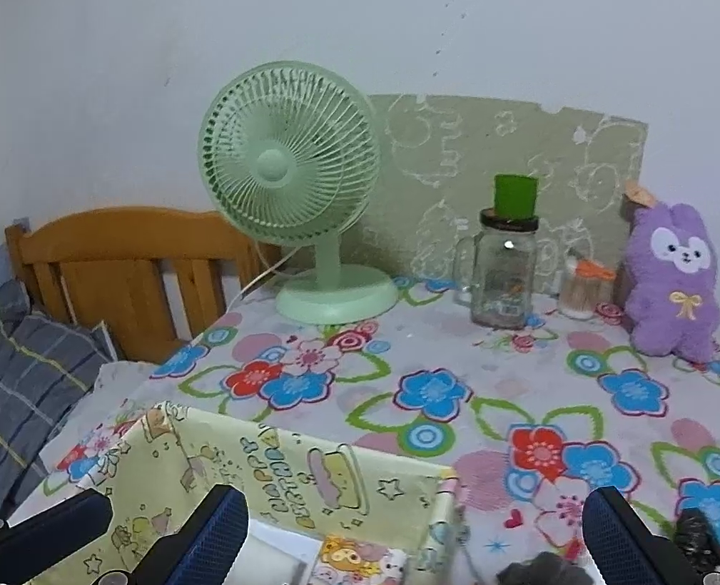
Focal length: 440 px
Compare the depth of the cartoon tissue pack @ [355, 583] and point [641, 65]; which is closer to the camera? the cartoon tissue pack @ [355, 583]
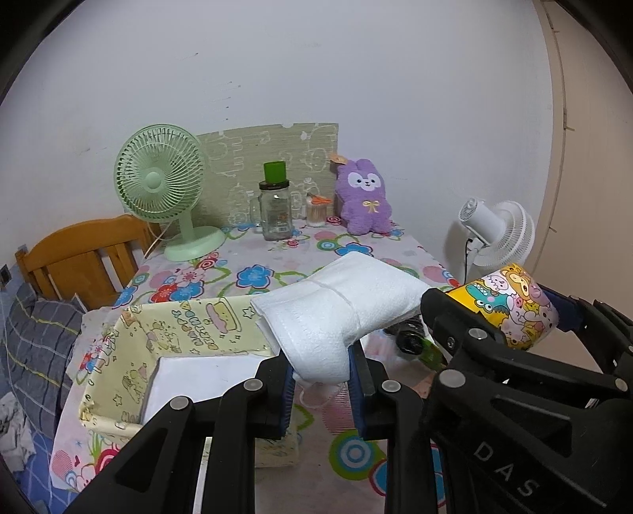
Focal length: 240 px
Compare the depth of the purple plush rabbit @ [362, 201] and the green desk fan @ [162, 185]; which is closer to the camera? the green desk fan
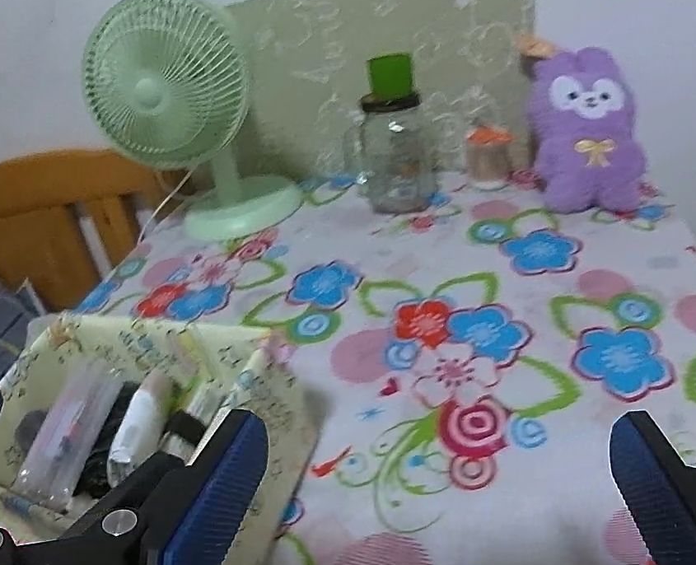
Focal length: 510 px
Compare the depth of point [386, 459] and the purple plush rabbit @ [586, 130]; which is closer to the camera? point [386, 459]
